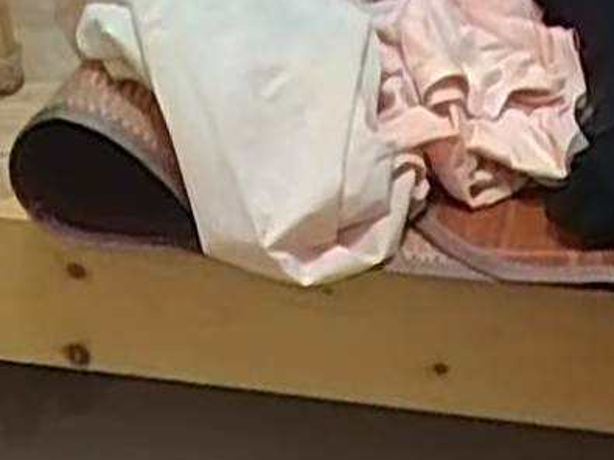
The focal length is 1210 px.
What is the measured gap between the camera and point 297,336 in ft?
2.579

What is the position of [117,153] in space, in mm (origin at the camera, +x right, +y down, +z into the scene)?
(-117, -47, 742)

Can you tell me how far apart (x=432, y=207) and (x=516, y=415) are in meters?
0.151

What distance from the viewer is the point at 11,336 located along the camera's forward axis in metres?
0.874

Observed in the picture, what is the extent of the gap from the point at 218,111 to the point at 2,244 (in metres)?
0.238

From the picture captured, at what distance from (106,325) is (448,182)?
10.24 inches

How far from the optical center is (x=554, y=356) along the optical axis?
76.3cm

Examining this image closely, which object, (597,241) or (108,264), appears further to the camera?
(108,264)

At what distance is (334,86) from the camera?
0.768 metres

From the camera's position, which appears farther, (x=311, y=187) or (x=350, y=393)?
(x=350, y=393)

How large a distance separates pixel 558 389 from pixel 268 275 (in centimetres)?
20.3

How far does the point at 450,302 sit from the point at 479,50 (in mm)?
214

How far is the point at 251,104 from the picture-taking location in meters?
0.731

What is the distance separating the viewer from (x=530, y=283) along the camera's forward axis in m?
0.712

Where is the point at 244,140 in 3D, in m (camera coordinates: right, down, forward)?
(-0.037, -0.052, 0.710)

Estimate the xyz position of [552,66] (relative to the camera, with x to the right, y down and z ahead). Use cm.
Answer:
(17.4, -11.7, 87.4)

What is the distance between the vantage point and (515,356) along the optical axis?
76.9cm

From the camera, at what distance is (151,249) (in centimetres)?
78.5

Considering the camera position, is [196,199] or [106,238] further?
[106,238]

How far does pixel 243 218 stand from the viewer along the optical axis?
723mm

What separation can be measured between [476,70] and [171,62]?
0.235 meters
